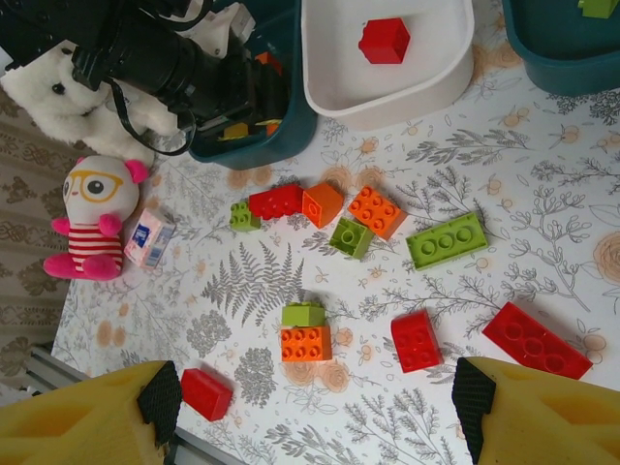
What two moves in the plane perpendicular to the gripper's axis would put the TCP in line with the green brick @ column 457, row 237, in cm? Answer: Aligning the claw with the green brick @ column 457, row 237 in the end effector's frame takes 12.6 centimetres to the right and 7.0 centimetres down.
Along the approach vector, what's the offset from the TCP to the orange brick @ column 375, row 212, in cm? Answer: Along the tool axis, the orange brick @ column 375, row 212 sits beyond the tool tip by 26.4 centimetres.
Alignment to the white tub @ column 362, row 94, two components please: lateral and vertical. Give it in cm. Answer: The alignment correction needed for the white tub in the gripper frame is 5.7 centimetres to the right and 3.3 centimetres up.
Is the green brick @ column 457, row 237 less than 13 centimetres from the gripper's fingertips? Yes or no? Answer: No
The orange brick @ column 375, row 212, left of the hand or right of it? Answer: The side of the gripper that the orange brick @ column 375, row 212 is on is the right.
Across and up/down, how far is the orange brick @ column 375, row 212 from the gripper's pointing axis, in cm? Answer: In the gripper's frame, pointing the fingers straight at the orange brick @ column 375, row 212 calls for a shift of 6.0 centimetres to the right and 6.4 centimetres down.
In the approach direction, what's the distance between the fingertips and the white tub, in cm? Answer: The along-axis distance from the fingertips to the white tub works out to 37.4 centimetres.
